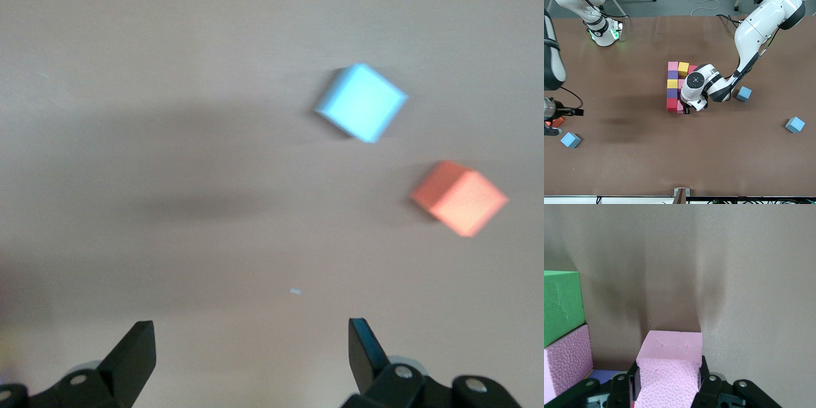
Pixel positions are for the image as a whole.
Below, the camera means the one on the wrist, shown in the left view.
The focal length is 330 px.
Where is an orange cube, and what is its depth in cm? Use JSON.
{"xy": [459, 197], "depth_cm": 37.8}
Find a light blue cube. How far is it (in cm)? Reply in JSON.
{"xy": [360, 103], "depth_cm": 34.1}
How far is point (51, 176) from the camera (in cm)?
40.7
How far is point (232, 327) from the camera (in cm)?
49.1
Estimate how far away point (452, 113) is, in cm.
40.3
